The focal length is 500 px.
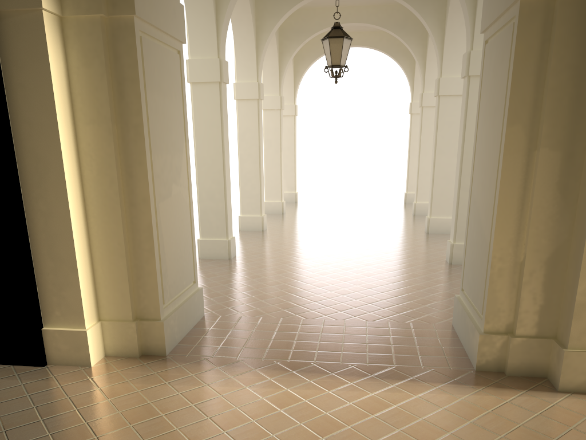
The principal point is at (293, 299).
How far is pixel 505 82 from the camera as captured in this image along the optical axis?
4.84 meters

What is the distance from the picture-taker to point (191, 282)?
684cm

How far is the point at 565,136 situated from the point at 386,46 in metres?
17.3

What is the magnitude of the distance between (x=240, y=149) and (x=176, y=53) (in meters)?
8.04

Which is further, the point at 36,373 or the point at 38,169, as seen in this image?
the point at 36,373

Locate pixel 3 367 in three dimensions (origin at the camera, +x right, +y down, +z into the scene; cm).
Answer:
(-324, 75, 561)

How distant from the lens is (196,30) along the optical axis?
9642mm

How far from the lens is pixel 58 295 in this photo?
17.9 ft

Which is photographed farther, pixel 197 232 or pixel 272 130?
pixel 272 130

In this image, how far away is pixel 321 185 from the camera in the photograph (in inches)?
1216

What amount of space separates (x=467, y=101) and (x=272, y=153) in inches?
363

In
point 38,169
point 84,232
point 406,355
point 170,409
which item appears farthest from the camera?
point 406,355

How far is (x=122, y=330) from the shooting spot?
227 inches

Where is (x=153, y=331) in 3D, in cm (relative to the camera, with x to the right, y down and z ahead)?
(-162, 36, 582)

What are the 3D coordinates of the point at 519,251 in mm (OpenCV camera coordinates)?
(2293, -493, 5065)

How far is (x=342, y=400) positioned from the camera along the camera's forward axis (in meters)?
4.83

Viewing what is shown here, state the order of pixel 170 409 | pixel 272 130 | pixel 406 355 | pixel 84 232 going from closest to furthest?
1. pixel 170 409
2. pixel 84 232
3. pixel 406 355
4. pixel 272 130

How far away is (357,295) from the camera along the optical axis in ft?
26.9

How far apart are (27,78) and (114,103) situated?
81cm

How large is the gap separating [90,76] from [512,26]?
161 inches

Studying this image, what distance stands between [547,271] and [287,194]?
17513 millimetres

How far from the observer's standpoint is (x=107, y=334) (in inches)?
229

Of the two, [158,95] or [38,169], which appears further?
[158,95]
